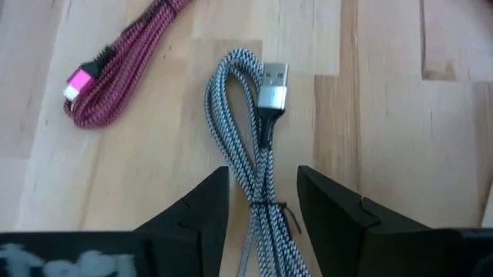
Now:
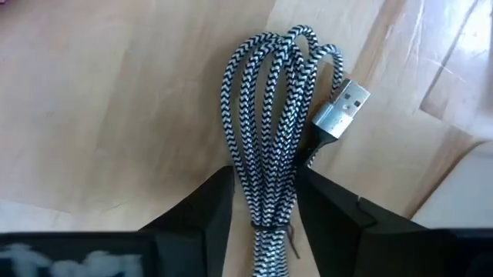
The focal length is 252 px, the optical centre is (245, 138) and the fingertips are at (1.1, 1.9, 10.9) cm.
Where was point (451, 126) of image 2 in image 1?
[474, 82]
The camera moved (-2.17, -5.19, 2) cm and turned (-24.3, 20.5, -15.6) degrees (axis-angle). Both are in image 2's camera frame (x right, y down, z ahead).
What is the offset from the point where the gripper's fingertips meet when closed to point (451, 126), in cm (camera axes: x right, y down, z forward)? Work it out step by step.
Match in image 1: (474, 82)
Lens distortion: small
Without the rotation = (474, 82) rotated by (24.3, -20.5, 15.6) degrees = (382, 32)
Disparity in y = 32 − 126 = -94 px
Pixels from centre = 32 − 138 = -106 px
Depth = (focal length × move down − pixels from centre × move ahead) / disparity = (252 × (-5.19) − (-106) × 2) / (-94) = (-1307.88 − (-212)) / (-94) = -1095.88 / (-94) = 11.7 cm
Right of the camera = (x − centre x) × depth / focal length = (451 − 245) × 11.7 / 252 = 9.6 cm
Down from the camera = (y − centre y) × depth / focal length = (126 − 138) × 11.7 / 252 = -0.6 cm
Offset = (right, down, depth) − fingertips = (9.6, -0.6, 11.7) − (1.1, 1.9, 10.9) = (8.5, -2.5, 0.8) cm
Is that point where the fingertips would close? no
